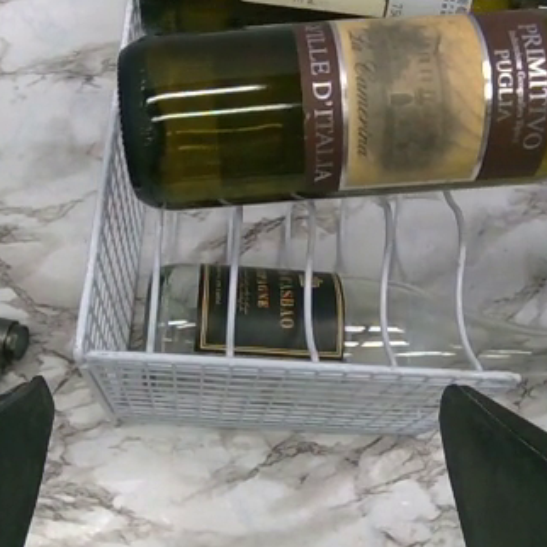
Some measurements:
Whether the wine rack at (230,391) is to the gripper's right. (yes/no)
No
Is the wine bottle at (343,107) on the left or right of the gripper as seen in the photo?
Right
How much farther forward along the gripper's pointing direction is the wine rack than the fingertips in millimetres?
About 104 millimeters
